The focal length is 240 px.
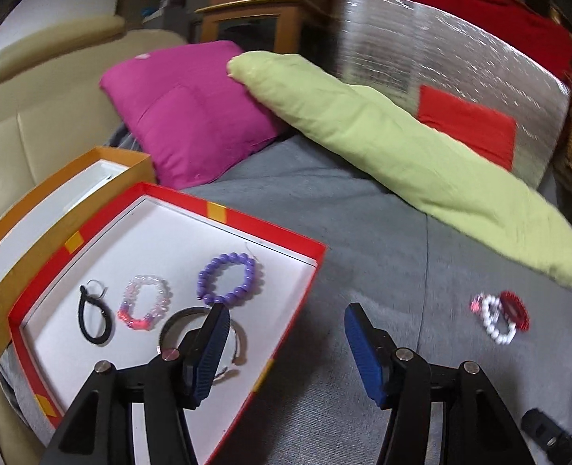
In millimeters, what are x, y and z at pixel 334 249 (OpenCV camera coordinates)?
(54, 19, 264)

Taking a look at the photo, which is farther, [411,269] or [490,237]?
[490,237]

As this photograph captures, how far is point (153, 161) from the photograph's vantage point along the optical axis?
321mm

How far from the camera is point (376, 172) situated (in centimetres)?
35.7

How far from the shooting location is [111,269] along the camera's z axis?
20.9 centimetres

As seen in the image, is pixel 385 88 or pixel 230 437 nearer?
pixel 230 437

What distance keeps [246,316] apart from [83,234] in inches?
8.99

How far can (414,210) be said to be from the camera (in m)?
0.355

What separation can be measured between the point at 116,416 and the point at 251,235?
0.700 feet

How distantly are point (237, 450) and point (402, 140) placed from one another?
0.416 m

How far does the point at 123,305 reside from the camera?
0.177 metres

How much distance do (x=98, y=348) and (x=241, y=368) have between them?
12.9 cm

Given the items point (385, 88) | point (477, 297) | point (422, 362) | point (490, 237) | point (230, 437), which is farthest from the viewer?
point (385, 88)

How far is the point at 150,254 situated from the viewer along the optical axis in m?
0.228

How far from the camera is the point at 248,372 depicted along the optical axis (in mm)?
151

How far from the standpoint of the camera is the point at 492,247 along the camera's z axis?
30.5cm

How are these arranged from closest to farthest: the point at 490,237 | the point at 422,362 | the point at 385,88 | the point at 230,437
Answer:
1. the point at 422,362
2. the point at 230,437
3. the point at 490,237
4. the point at 385,88

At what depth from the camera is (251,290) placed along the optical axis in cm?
20.6

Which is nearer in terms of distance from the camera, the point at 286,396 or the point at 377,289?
the point at 286,396

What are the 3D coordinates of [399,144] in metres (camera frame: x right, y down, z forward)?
(0.172, -0.135, 0.324)

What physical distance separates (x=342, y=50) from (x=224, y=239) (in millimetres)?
918

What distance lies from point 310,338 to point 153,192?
265mm

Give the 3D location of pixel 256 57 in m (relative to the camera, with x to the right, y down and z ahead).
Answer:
(-0.052, -0.312, 0.347)
